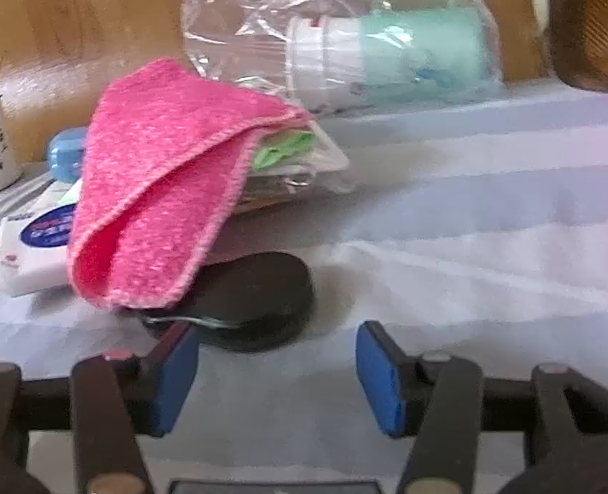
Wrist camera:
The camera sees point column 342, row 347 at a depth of 7 inches.
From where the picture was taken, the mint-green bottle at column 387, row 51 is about 15 inches away.
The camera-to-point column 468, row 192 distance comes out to 10 inches.
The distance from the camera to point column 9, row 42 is 21 inches.
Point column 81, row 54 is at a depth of 21 inches.
